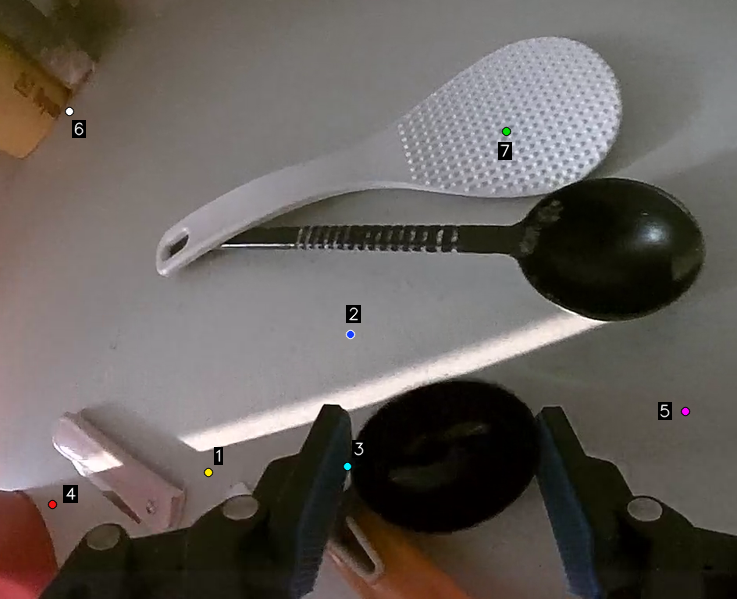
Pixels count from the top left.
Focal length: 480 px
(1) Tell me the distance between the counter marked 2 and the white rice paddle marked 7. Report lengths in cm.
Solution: roughly 9.4 cm
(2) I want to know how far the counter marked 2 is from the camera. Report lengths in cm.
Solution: roughly 17.3 cm
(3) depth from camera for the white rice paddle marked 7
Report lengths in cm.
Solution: roughly 16.4 cm
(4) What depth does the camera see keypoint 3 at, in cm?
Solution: roughly 11.2 cm
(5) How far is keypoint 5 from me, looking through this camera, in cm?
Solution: roughly 12.3 cm
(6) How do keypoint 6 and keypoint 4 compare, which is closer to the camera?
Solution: keypoint 4
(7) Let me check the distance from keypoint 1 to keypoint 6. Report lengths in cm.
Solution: roughly 34.0 cm
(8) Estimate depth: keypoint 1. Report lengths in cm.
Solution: roughly 17.9 cm
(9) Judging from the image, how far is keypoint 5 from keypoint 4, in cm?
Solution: roughly 30.7 cm
